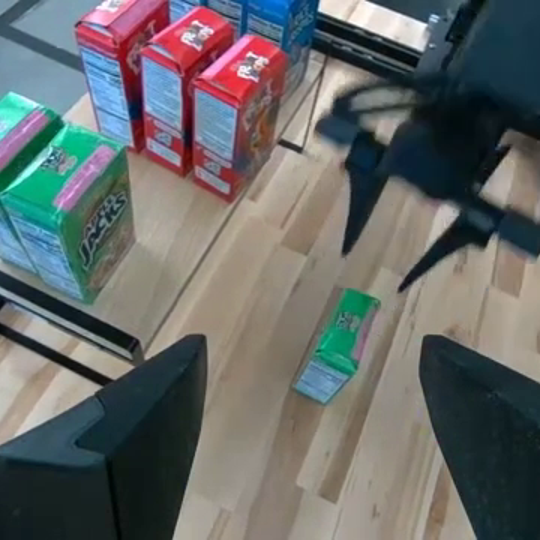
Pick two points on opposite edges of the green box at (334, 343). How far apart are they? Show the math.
Physical span ≈ 3.8 cm
Edge pixels: (320, 336), (360, 356)
Span in the image = √((360 - 320)² + (356 - 336)²) = 45 px
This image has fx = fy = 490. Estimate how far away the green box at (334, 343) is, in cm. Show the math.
Depth = focal length × physical span / span in the image = 490 × 3.8 / 45 = 41.4 cm
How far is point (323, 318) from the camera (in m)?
0.569
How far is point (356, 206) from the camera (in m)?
0.375
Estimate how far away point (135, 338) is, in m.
0.343
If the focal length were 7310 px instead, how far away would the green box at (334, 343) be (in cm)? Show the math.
Depth = focal length × physical span / span in the image = 7310 × 3.8 / 45 = 617.3 cm
